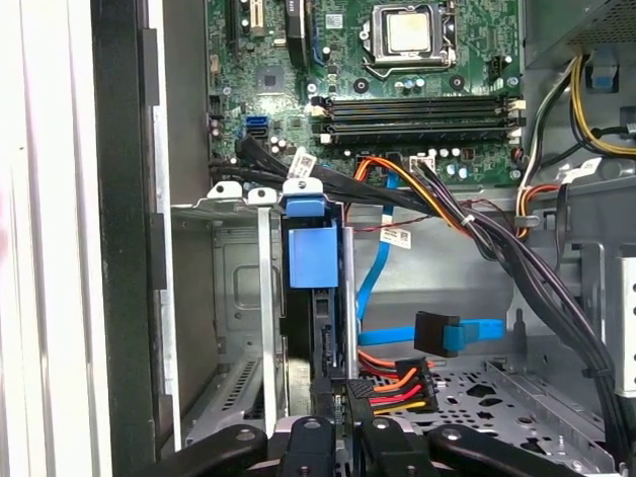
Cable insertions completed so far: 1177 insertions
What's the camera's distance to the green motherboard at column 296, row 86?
32 cm
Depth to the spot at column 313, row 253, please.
18 cm
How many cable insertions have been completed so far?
1177 insertions
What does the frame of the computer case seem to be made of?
Sheet metal
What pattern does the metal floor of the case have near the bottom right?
It is perforated with many dark holes.
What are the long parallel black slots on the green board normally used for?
Holding memory modules
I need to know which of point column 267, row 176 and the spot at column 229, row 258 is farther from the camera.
the spot at column 229, row 258
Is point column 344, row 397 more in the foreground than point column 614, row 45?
yes
